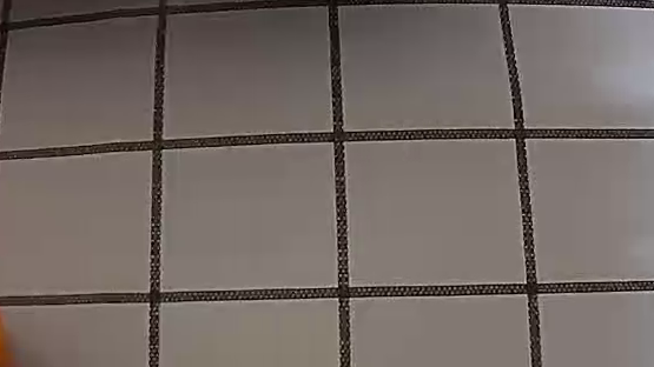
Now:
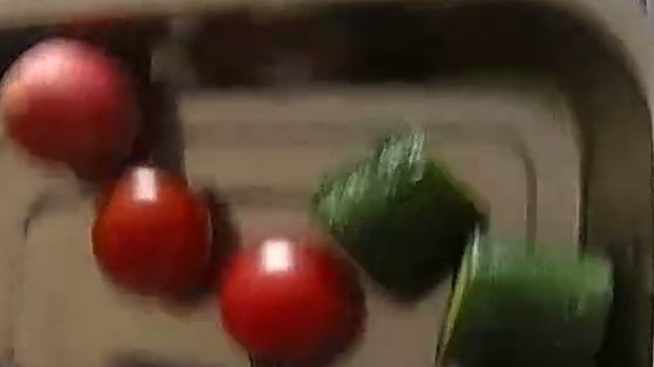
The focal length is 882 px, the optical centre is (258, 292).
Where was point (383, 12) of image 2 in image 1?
out of view
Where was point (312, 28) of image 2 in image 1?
out of view
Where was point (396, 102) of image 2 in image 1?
out of view
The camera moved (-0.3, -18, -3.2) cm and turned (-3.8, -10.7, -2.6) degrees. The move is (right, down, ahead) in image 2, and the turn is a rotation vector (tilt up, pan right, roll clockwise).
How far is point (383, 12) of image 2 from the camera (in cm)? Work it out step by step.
In image 1: out of view, so can't triangulate
Depth by eye ≈ 22.6 cm
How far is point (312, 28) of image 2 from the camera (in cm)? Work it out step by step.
In image 1: out of view, so can't triangulate
Depth by eye ≈ 23.5 cm
